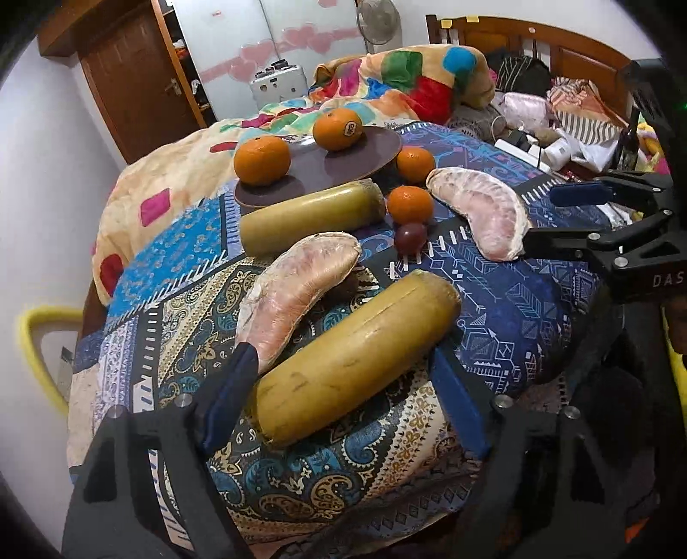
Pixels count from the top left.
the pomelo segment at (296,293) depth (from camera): 14.9 centimeters
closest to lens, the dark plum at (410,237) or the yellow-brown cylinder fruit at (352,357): the yellow-brown cylinder fruit
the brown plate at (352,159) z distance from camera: 27.9 centimeters
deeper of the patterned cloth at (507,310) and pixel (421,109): pixel (421,109)
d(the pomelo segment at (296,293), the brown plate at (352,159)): 19.6 centimeters
